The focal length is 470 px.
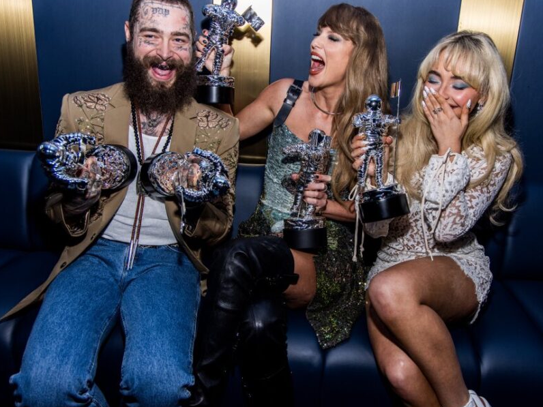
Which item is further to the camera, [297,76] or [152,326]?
[297,76]

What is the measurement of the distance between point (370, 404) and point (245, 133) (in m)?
1.26

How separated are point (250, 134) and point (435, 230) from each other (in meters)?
0.97

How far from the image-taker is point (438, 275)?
1.59 meters

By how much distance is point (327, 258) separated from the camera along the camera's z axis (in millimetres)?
1801

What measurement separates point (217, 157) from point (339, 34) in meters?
0.77

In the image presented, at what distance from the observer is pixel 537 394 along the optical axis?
61.8 inches

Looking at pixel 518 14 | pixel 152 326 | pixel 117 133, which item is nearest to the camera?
pixel 152 326

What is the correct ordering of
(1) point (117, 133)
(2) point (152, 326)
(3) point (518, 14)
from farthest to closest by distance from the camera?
(3) point (518, 14), (1) point (117, 133), (2) point (152, 326)

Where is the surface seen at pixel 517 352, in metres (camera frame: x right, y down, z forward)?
(0.86, 0.52, 1.61)

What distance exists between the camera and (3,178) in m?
2.26

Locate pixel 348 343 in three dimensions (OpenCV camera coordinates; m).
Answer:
(0.27, 0.49, 1.66)

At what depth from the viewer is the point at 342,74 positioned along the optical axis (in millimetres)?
1911

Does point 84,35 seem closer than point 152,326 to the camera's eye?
No

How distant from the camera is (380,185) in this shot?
1.60 meters

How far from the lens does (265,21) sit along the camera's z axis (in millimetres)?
2269

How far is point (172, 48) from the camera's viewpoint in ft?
5.91

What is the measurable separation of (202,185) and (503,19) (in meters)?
1.67

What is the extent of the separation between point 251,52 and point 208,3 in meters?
0.30

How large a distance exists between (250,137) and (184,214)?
83 cm

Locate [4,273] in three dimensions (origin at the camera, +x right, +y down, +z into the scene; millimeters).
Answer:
(-1105, 288, 2033)

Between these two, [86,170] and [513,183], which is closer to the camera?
[86,170]

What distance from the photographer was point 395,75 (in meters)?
2.30
